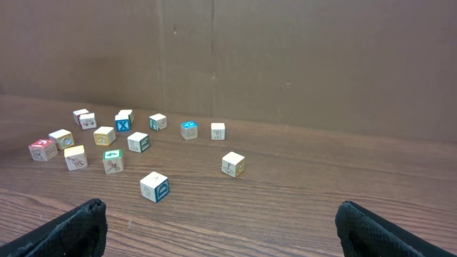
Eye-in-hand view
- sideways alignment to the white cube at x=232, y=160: 0.9 cm right
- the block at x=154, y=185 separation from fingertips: 27.3 cm
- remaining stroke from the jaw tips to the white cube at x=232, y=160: 27.4 cm
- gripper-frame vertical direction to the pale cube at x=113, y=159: down
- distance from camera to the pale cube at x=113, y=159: 40.1 cm
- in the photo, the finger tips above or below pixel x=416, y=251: above
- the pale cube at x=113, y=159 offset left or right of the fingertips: 19.9 cm left
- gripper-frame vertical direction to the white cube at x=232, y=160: down
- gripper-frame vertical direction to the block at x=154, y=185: down
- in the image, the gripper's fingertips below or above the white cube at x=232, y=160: below
